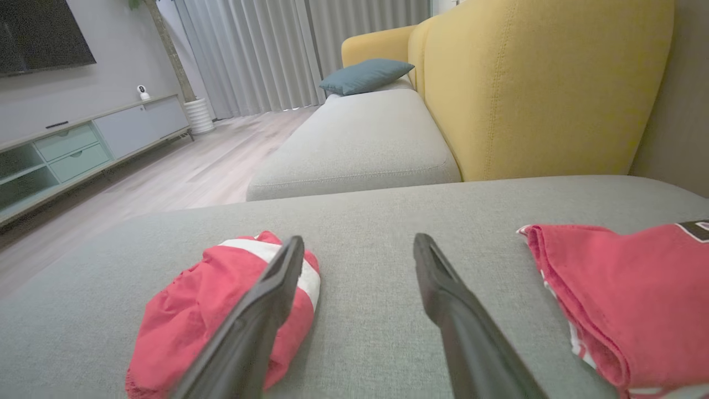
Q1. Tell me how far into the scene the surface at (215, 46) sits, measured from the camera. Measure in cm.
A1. Estimated at 342.5 cm.

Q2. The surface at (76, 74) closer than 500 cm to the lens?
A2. yes

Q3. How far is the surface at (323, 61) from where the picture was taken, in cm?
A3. The surface at (323, 61) sits about 341.1 cm away.

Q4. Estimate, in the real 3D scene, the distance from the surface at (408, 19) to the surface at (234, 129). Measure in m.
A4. My estimate is 2.371 m.

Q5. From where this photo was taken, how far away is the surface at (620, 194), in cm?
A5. Roughly 36.7 cm.

